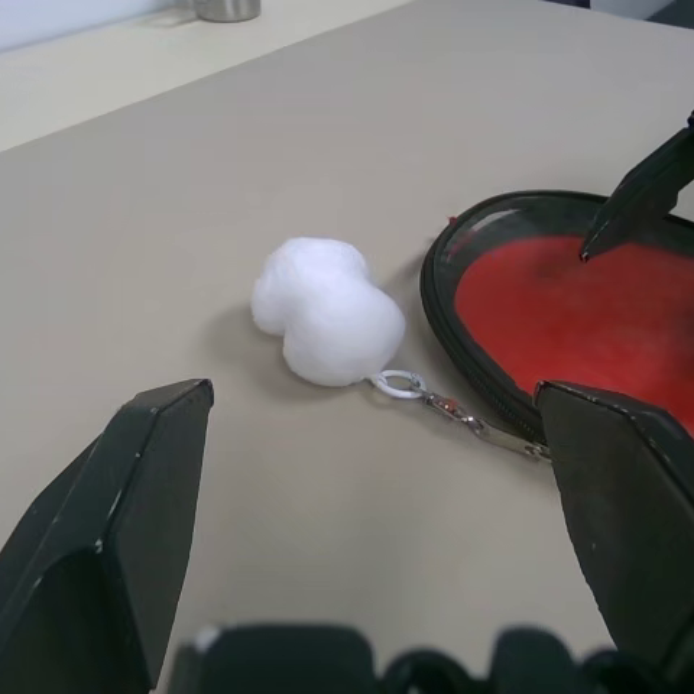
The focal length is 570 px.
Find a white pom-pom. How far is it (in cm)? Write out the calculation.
Pixel: (315, 295)
Endpoints: (278, 250), (374, 373)
Span in the image = √((374 - 278)² + (373 - 250)²) = 156 px
Actual span ≈ 6.2 cm
Distance from the camera = focal length · actual span / span in the image = 570 · 6.2 / 156 = 22.7 cm
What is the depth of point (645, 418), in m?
0.075
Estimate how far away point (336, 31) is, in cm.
57.7
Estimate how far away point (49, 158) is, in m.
0.378
